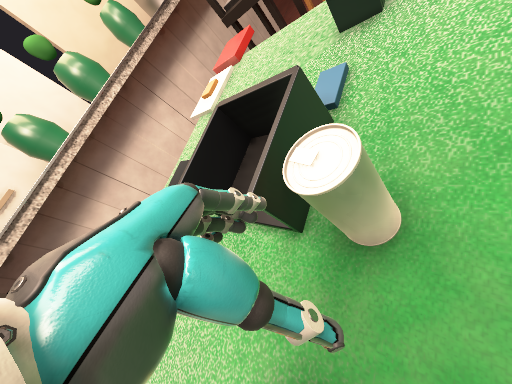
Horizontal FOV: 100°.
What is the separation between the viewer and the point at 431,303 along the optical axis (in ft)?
0.590

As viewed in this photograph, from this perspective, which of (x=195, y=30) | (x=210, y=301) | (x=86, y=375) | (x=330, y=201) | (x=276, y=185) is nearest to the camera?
(x=86, y=375)

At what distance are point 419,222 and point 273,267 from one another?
17.7 cm

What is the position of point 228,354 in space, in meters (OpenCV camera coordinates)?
(-0.036, 0.214, 0.281)

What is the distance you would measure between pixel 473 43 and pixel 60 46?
2.465 metres

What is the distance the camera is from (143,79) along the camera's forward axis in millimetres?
1608

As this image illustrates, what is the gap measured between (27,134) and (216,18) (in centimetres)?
180.8

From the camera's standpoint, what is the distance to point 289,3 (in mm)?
2937

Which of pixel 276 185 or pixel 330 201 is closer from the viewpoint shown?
pixel 330 201

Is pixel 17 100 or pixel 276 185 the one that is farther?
pixel 17 100

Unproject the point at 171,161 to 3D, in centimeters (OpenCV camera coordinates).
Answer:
(-70.0, -25.3, 177.3)

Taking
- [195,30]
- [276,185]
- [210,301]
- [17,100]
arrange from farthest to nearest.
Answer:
[195,30], [17,100], [276,185], [210,301]

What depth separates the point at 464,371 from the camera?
15.3cm

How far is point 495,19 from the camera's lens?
0.250 metres

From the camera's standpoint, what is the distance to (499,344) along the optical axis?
5.86 inches

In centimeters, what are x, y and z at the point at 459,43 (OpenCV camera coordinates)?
(25.2, -18.4, 26.5)

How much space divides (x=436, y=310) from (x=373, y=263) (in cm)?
5.7

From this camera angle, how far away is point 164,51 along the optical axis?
5.606 ft

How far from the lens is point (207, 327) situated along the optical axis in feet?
1.064

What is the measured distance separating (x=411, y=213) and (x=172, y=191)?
237 millimetres

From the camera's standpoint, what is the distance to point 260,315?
6.3 centimetres

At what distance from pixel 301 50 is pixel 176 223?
0.588 metres

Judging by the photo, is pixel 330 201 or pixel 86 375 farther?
pixel 330 201
